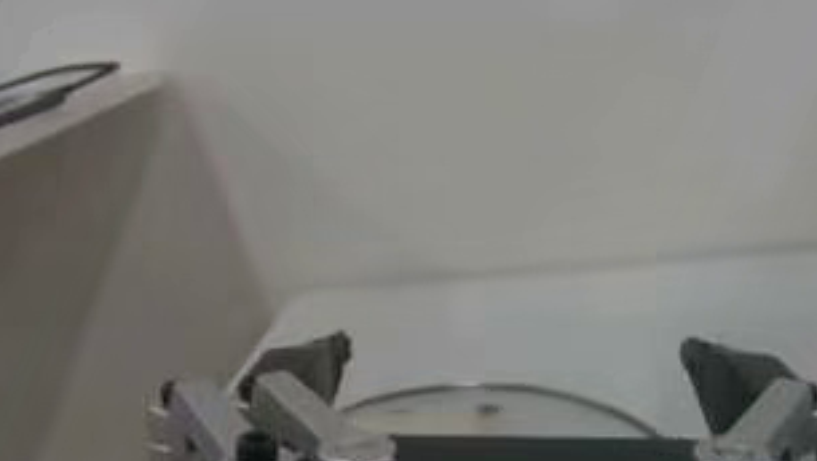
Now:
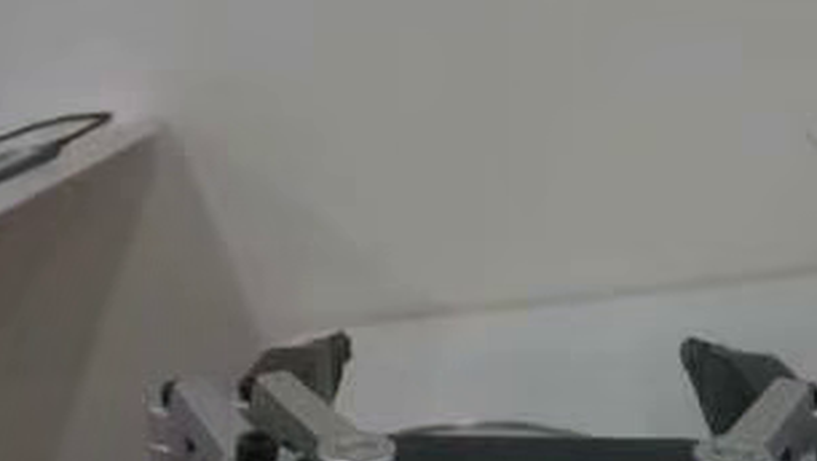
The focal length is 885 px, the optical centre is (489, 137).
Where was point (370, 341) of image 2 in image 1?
[374, 306]
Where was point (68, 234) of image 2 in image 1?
[73, 185]
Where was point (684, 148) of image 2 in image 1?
[696, 115]
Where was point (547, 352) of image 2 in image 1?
[551, 315]
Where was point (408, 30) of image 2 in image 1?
out of view
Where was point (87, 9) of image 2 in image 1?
out of view
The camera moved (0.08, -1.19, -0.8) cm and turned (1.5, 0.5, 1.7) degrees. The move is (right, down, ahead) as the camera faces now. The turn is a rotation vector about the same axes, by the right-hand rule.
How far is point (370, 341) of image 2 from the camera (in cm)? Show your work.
Same point in image 1: (374, 306)
Lens distortion: small
Corrected for the turn = (374, 306) rotated by (-1.5, -0.5, -1.7) degrees = (371, 334)
Parallax in y = 334 - 341 = -7 px, too small to triangulate
Depth ~ 70.3 cm
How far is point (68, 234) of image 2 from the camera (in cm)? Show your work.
Same point in image 1: (73, 185)
Lens distortion: small
Corrected for the turn = (73, 185) rotated by (-1.5, -0.5, -1.7) degrees = (65, 221)
Parallax in y = 221 - 234 = -13 px
Pixels from centre = 221 - 137 = 84 px
Depth = (focal length * move down - pixels from centre * move ahead) / parallax = (885 * (-1.19) - 84 * (-0.8)) / (-13) = (-1053.15 - (-67.2)) / (-13) = -985.95 / (-13) = 75.8 cm
